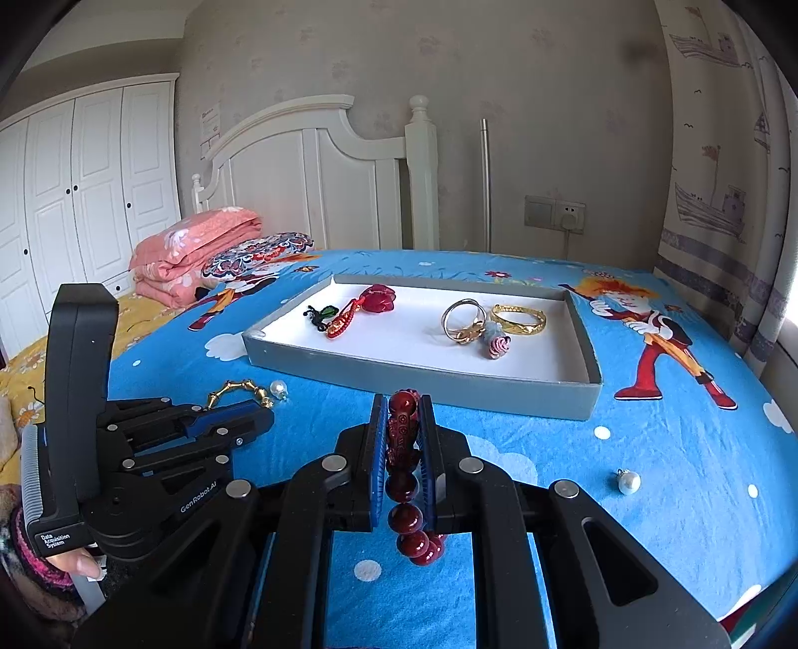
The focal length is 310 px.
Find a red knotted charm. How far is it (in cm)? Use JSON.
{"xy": [378, 298], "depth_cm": 34.0}
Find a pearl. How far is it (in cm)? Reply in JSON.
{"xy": [627, 479], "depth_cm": 12.5}
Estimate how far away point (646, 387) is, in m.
0.20
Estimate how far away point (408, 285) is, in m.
0.37
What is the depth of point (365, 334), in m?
0.31
